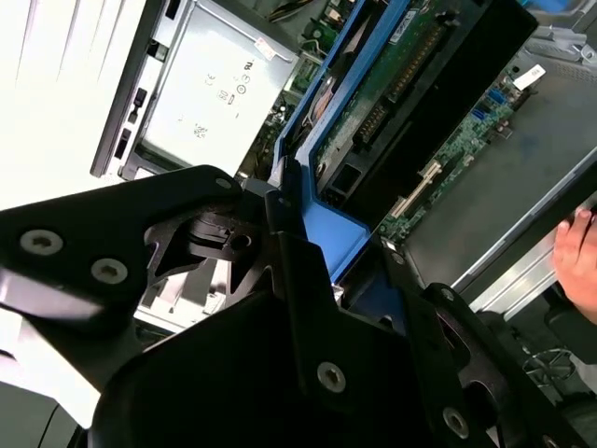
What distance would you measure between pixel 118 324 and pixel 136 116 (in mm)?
240

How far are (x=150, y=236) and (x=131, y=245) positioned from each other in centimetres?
1.1

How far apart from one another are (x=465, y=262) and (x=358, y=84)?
0.271 m

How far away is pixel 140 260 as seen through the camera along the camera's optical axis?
7.3 cm

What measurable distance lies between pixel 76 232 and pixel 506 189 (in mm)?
390

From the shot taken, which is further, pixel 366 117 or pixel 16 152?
pixel 16 152

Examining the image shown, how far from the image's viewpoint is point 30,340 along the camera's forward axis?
0.064m

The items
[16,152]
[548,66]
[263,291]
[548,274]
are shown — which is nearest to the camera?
[263,291]

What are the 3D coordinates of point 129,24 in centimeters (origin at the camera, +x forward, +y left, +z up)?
(38.6, 17.8, 20.9)

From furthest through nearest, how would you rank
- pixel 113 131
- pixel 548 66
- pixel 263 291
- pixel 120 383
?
pixel 548 66 > pixel 113 131 > pixel 263 291 > pixel 120 383

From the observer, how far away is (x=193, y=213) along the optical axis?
0.096 m

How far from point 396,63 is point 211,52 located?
0.173 metres

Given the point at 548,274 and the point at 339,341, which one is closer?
the point at 339,341

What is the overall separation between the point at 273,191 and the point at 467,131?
38.4 cm

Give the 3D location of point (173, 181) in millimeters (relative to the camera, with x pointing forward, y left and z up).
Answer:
(98, 33, 11)

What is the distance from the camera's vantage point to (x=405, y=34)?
12.9 centimetres

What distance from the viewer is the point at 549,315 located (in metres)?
0.752

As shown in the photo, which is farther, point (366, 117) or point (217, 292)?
point (217, 292)

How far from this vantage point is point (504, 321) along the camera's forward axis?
0.607 meters

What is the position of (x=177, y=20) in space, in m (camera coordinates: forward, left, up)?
(0.238, 0.078, 0.132)

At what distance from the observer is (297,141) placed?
0.208 metres

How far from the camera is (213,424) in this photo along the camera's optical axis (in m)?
0.056

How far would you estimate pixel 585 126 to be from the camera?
0.313 m
